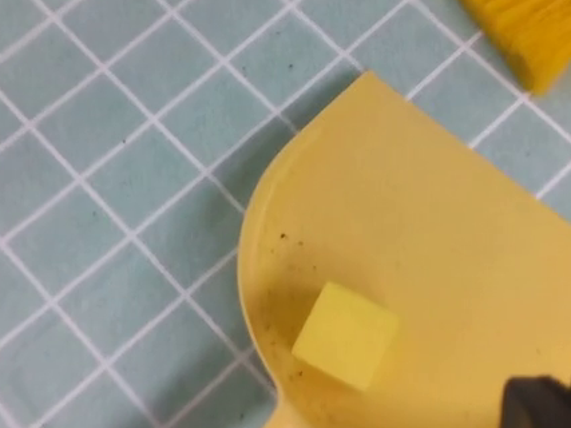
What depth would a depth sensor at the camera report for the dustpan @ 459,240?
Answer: 39.6 cm
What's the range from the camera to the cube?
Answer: 36.5 cm
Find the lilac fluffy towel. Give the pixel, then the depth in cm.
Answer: no lilac fluffy towel visible
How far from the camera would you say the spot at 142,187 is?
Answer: 41.0 cm
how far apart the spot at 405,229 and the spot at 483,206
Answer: 4.0 cm
